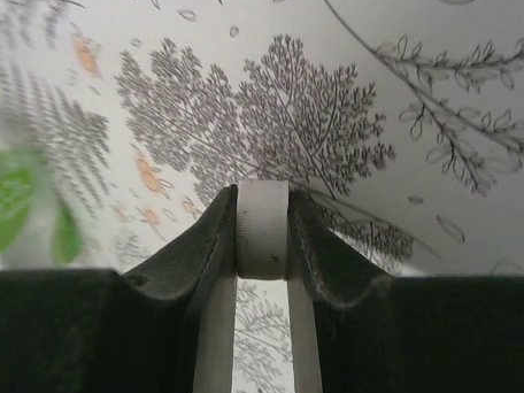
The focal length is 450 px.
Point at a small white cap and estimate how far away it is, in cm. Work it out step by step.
Location: (263, 225)
Edges: (262, 180), (262, 279)
Span in pixels = 279 − 180 = 99 px
Real span ≈ 2.9 cm
Depth = focal length × real span ÷ span in pixels = 450 × 2.9 ÷ 99 = 13.2 cm
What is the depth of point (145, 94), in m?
0.177
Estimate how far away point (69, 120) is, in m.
0.232
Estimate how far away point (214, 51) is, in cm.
14.2
